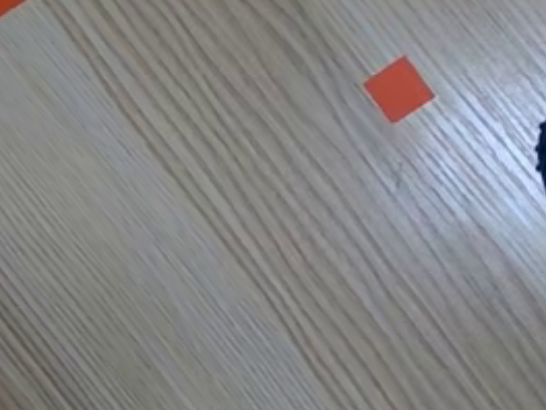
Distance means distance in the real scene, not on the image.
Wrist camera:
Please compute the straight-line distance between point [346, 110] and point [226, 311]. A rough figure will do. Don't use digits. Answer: Eight centimetres.
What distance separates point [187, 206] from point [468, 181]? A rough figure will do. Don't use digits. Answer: Ten centimetres.
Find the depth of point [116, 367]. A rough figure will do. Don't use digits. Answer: Twenty-eight centimetres.
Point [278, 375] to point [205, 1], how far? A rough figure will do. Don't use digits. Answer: Fourteen centimetres.
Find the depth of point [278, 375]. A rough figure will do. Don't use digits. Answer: Twenty-nine centimetres.
